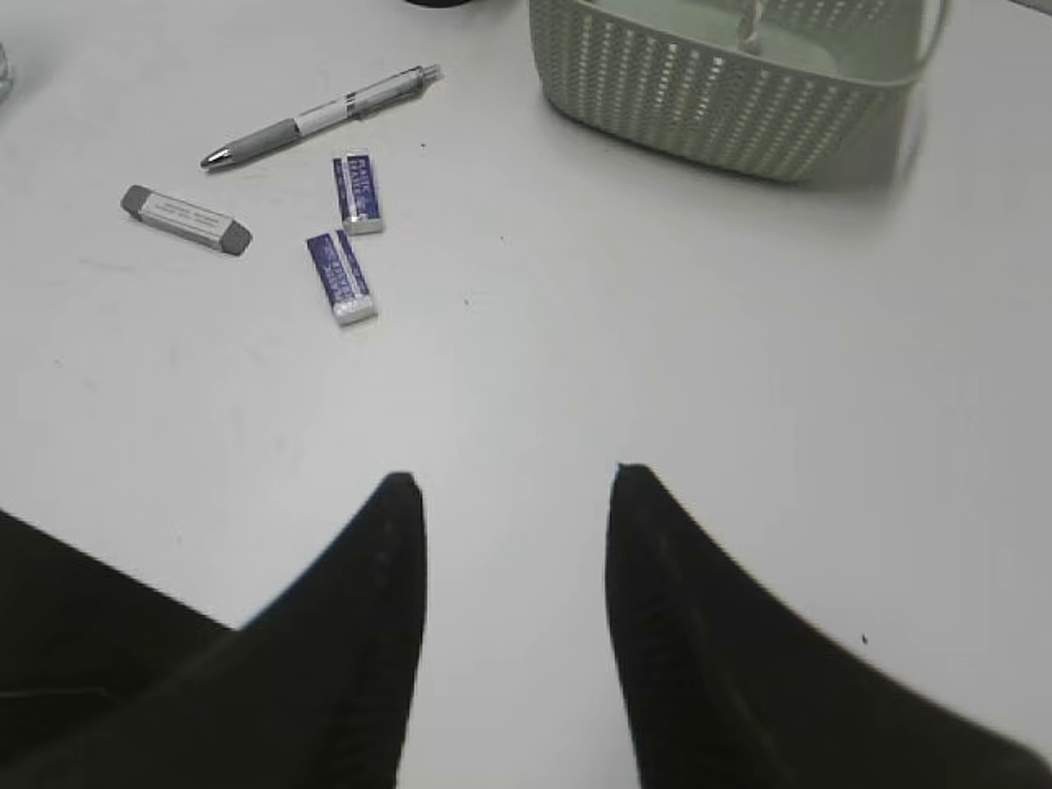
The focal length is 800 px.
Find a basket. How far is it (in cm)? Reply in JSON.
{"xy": [669, 74], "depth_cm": 40.3}
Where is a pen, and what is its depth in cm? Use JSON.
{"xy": [411, 83], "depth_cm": 46.4}
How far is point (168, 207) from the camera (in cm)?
41.1
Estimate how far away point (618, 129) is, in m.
0.46
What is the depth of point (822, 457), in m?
0.39
